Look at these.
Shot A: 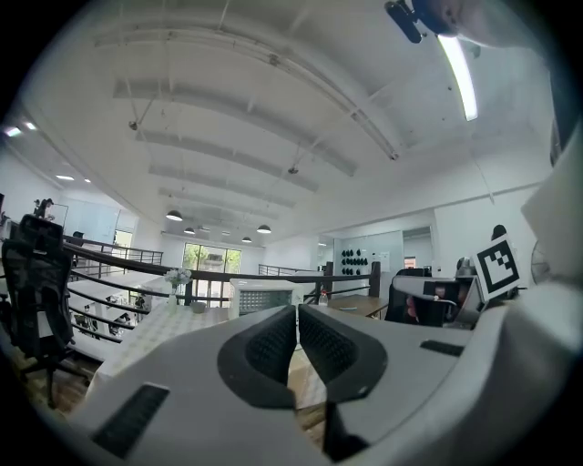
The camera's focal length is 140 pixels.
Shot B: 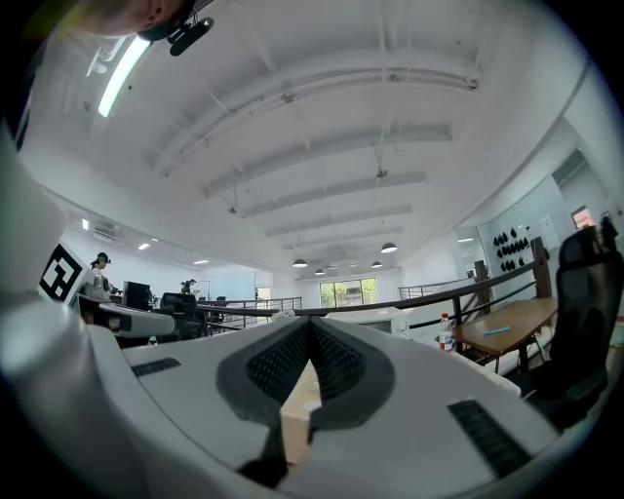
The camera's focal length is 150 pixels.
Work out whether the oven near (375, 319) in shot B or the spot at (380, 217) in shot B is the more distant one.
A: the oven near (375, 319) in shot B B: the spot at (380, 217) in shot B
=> B
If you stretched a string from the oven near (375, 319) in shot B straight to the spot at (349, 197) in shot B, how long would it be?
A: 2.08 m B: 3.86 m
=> B
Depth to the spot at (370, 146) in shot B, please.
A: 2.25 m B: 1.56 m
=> A
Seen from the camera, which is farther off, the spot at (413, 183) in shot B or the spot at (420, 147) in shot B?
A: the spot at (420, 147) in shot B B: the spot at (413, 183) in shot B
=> B
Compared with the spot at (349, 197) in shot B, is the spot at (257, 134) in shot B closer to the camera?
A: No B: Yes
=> B
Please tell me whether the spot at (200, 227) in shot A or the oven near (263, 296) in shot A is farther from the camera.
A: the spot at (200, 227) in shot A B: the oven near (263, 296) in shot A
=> A
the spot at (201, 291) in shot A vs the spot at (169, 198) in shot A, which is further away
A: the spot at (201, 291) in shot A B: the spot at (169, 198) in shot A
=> A
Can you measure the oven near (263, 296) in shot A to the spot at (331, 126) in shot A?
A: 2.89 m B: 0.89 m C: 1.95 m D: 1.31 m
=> A
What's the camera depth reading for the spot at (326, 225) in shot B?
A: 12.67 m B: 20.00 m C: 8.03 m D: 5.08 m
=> D
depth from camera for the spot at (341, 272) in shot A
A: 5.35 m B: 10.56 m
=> A
